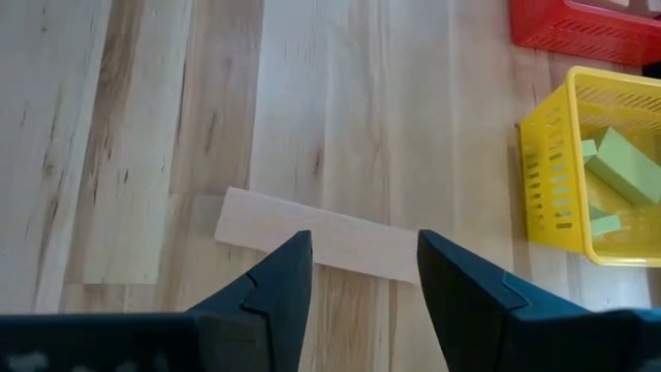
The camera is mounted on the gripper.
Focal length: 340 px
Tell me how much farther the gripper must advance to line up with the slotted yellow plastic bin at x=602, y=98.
13 centimeters from the fingertips.
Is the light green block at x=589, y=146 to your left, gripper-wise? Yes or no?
No
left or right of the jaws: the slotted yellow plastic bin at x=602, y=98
Should be right.
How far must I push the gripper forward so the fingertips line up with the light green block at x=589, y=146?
12 centimeters more.
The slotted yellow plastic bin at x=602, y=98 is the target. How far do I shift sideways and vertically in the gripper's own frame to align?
Move the gripper 17 centimeters to the right and 3 centimeters up.
